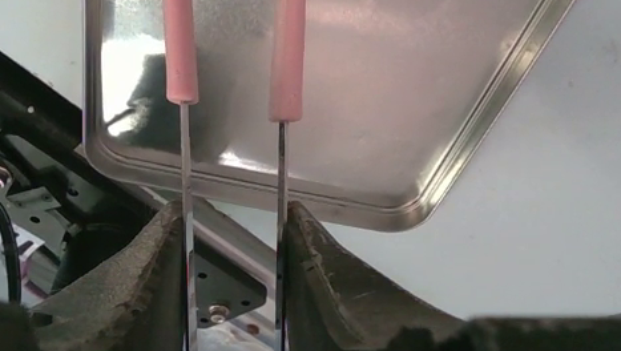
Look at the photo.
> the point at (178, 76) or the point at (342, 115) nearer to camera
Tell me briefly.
It's the point at (178, 76).
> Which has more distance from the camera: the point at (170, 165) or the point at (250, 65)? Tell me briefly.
The farther one is the point at (170, 165).
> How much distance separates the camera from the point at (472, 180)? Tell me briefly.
About 31.4 cm from the camera.
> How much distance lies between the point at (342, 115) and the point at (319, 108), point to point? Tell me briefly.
Straight line: 1.2 cm.
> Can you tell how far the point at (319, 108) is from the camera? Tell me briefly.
It's roughly 27.4 cm from the lens.
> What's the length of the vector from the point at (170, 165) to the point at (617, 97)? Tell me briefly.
Roughly 21.7 cm.
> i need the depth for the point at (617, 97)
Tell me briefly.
It's roughly 27.5 cm from the lens.
